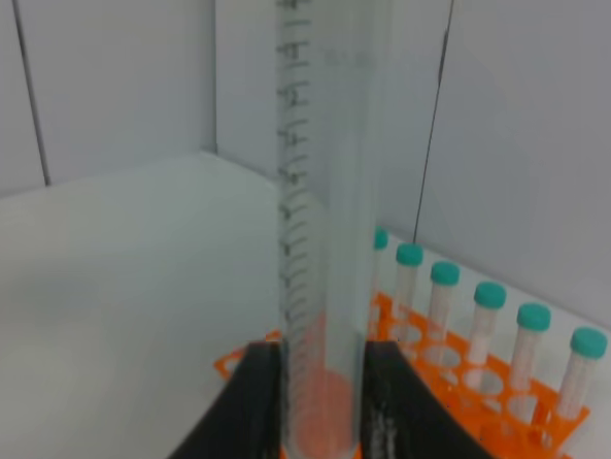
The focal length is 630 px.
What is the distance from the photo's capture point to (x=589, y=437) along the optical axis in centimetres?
49.6

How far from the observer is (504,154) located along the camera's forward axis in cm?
68.3

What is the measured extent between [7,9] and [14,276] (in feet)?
1.083

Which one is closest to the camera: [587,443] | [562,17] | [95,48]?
[587,443]

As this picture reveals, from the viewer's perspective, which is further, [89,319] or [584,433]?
[89,319]

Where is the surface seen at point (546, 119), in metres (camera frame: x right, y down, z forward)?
(0.243, -0.111, 0.639)

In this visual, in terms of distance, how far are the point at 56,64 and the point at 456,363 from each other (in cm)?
63.5

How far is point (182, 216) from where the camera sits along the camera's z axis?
827 mm

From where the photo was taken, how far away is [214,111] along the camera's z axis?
1.047 m

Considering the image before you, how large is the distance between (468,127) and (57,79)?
1.751ft

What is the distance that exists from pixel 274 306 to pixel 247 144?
413 millimetres

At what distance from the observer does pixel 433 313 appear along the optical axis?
510mm

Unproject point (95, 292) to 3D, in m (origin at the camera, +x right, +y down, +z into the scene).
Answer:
(-0.219, 0.065, 0.655)

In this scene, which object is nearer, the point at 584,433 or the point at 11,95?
the point at 584,433

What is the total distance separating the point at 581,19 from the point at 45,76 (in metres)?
0.640

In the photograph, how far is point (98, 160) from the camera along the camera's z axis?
3.036ft

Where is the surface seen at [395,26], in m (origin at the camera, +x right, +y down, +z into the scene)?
(0.105, -0.238, 0.739)

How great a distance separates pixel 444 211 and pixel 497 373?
11.71 inches

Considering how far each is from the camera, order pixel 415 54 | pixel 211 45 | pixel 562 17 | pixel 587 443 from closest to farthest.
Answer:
pixel 587 443 → pixel 562 17 → pixel 415 54 → pixel 211 45

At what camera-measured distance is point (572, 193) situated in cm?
64.0

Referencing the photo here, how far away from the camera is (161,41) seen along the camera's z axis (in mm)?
924

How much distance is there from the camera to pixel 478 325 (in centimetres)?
48.1

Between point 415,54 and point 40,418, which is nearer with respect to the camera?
point 40,418
